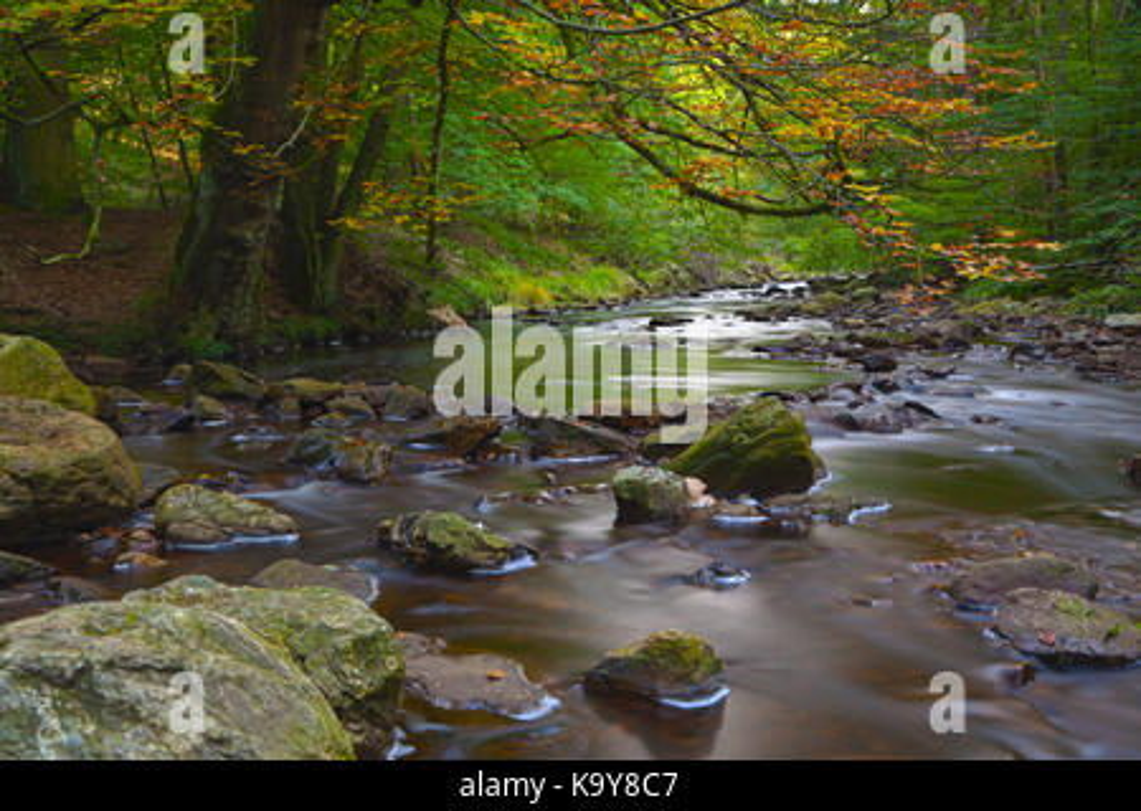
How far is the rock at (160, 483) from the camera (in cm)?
492.0
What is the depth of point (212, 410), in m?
7.199
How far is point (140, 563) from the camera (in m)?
3.672
